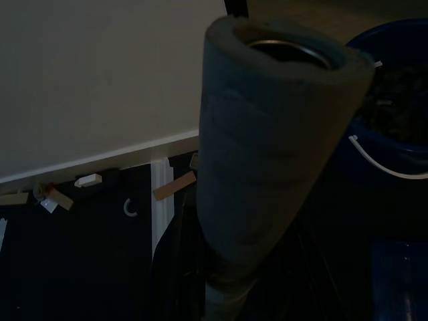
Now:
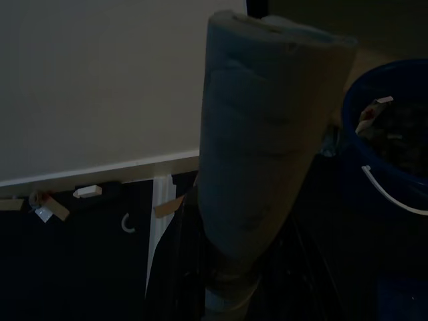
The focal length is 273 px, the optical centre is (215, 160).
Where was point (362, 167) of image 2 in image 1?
[349, 137]
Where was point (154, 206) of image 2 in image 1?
[154, 189]
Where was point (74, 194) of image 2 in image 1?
[75, 184]
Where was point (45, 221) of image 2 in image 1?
[51, 211]
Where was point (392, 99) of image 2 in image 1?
[381, 64]
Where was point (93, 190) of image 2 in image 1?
[94, 179]
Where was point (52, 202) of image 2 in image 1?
[56, 193]
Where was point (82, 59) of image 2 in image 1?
[62, 52]
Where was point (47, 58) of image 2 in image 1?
[27, 54]
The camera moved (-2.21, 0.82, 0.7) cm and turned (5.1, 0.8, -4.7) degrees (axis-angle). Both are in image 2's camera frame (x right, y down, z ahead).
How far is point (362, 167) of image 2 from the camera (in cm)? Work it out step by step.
Same point in image 1: (349, 137)
Lens distortion: small
With the camera's turn undone = (349, 137) rotated by (-5.1, -0.8, 4.7) degrees = (345, 172)
Shift in x = 345 - 362 = -17 px
Pixels from centre = 345 - 215 = 130 px
Depth = (focal length * move right - pixels from centre * move ahead) / shift = (273 * (-2.21) - 130 * 0.7) / (-17) = (-603.33 - 91) / (-17) = -694.33 / (-17) = 40.8 cm
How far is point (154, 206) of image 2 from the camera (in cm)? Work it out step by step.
Same point in image 1: (154, 189)
Lens distortion: small
With the camera's turn undone = (154, 189) rotated by (-5.1, -0.8, 4.7) degrees = (146, 209)
Shift in x = 146 - 154 = -8 px, too small to triangulate
Estimated depth ≈ 63.7 cm
